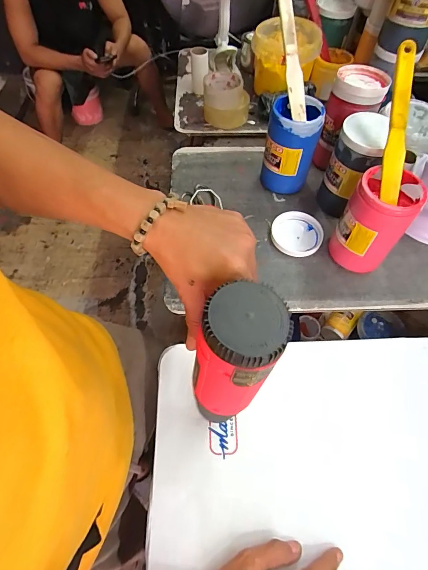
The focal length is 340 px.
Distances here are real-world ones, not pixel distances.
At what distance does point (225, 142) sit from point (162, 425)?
0.617m

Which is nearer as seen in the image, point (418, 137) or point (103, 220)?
point (103, 220)

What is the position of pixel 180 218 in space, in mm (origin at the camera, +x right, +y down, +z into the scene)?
(-31, -64, 311)

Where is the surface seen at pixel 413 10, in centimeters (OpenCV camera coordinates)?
(37.4, -51.5, 56.9)

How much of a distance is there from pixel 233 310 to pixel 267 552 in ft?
0.985

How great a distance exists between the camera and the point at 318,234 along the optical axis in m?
0.631

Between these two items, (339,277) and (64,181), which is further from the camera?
(339,277)

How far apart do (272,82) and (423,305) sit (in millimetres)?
724

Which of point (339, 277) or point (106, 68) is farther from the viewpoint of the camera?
point (106, 68)

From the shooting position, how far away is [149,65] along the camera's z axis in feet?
5.600

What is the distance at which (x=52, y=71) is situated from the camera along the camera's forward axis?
1383mm

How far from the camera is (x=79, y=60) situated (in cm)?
133.8

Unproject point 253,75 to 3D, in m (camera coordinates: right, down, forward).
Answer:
(0.116, -0.617, 0.920)

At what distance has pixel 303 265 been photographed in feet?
1.975

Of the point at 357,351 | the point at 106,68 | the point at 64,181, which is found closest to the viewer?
the point at 64,181

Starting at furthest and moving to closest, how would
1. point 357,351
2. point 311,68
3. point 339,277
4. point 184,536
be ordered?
point 311,68 > point 339,277 > point 357,351 > point 184,536

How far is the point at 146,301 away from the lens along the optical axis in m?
1.469

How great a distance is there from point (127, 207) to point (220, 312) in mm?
131

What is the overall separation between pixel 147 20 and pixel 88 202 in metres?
2.197

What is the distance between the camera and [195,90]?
0.859 m

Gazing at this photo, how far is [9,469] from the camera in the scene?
9.55 inches

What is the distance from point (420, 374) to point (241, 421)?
284 millimetres

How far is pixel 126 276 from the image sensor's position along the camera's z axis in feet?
5.011
